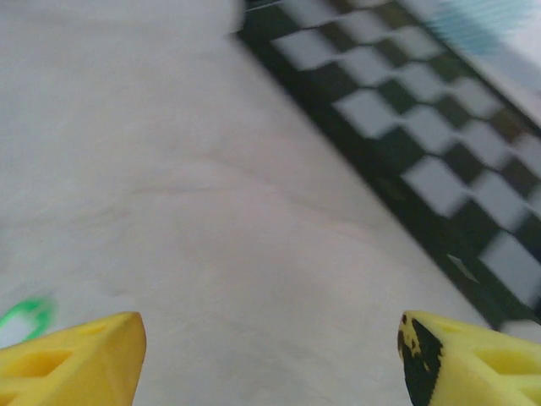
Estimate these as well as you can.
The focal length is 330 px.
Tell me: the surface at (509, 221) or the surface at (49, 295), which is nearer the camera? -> the surface at (49, 295)
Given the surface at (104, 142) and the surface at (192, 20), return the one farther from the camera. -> the surface at (192, 20)
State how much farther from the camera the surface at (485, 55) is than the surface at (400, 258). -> roughly 16.9 cm
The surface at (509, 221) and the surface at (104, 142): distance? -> roughly 31.8 cm
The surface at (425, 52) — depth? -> roughly 32.9 cm
